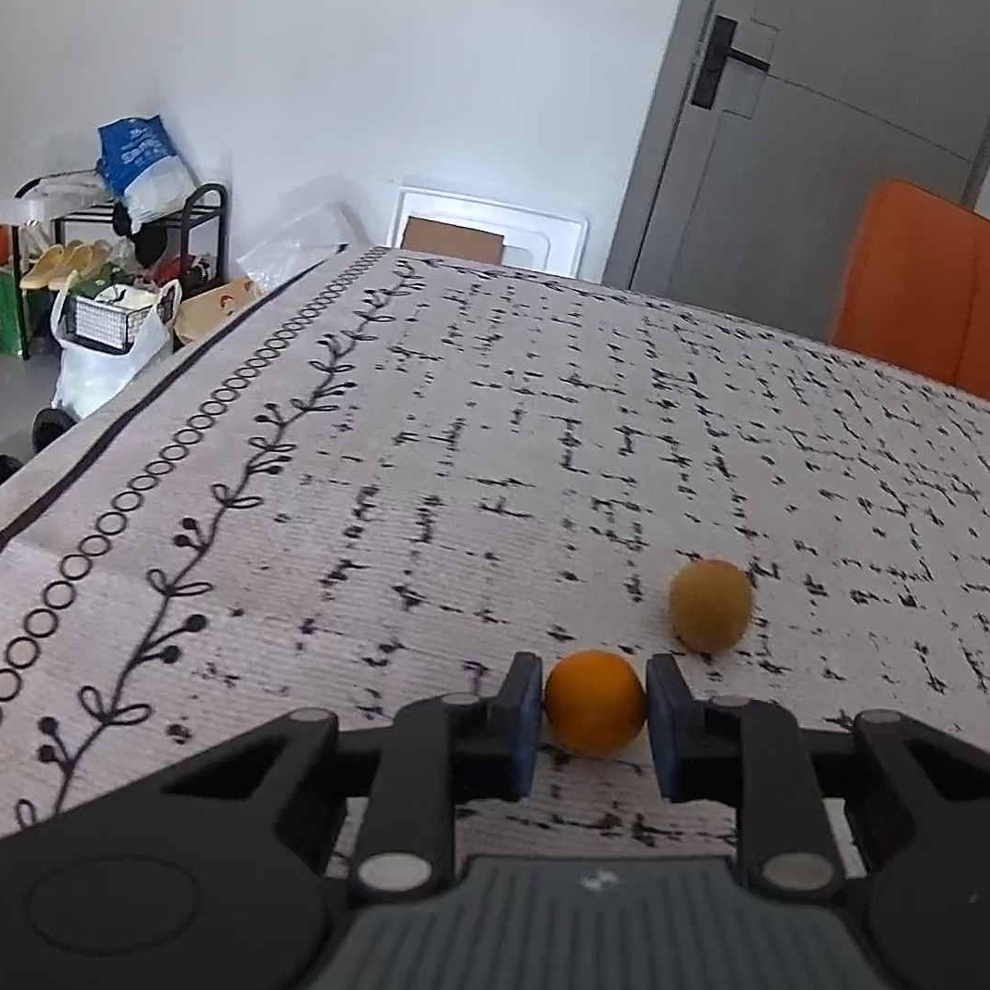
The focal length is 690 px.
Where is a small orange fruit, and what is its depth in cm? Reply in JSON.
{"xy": [592, 697], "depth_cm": 13.3}
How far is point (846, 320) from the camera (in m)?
0.663
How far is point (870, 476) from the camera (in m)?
0.323
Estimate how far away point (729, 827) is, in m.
0.153
